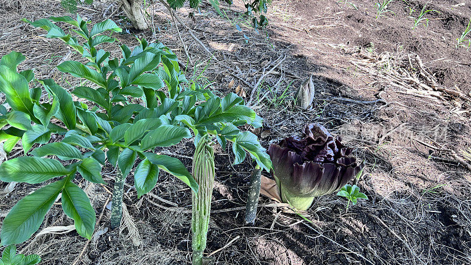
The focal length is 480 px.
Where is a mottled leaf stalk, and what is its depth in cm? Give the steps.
Position in the image: (117, 199)
Endpoints: (115, 228), (119, 166)
Span in pixels = sqrt((119 - 115)**2 + (228 - 166)**2) = 62 px
True span ~ 16.5 cm
Distance from the camera = focal length * true span / span in pixels = 480 * 16.5 / 62 = 127.7 cm
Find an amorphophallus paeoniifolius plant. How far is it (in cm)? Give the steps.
Position in the image: (311, 166)
Endpoints: (274, 178), (352, 149)
Span in pixels = sqrt((352 - 274)**2 + (178 - 149)**2) = 83 px
True span ~ 23.3 cm
Distance from the camera = focal length * true span / span in pixels = 480 * 23.3 / 83 = 134.7 cm
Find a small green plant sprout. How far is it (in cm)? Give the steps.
Position in the image: (351, 194)
Endpoints: (338, 191), (367, 198)
Span in pixels = sqrt((367 - 338)**2 + (198 - 191)**2) = 30 px
True span ~ 8.9 cm
Distance from the camera = focal length * true span / span in pixels = 480 * 8.9 / 30 = 142.4 cm
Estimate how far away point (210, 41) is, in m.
2.339
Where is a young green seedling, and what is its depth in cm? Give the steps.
Position in the image: (423, 17)
Endpoints: (412, 29), (430, 9)
Span in pixels = sqrt((430 - 412)**2 + (29 - 9)**2) = 27 px
True span ~ 15.6 cm
Distance from the camera = focal length * true span / span in pixels = 480 * 15.6 / 27 = 277.3 cm
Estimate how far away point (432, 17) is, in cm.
283.3
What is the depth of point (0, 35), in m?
2.149
